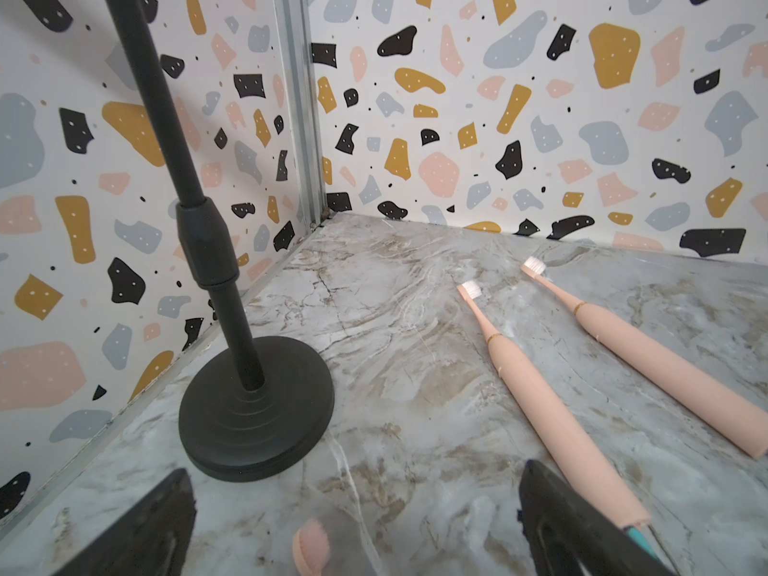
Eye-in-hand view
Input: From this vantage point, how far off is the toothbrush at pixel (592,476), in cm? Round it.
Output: 18 cm.
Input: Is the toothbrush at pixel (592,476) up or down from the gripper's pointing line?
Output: Down.
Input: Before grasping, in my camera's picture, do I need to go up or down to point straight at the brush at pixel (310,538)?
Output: Down.
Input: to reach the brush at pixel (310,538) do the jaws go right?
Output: No.
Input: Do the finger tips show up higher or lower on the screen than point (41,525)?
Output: Higher.
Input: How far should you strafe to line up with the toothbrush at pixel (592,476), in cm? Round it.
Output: Right: 13 cm.
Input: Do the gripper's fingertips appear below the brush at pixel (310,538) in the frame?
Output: No.
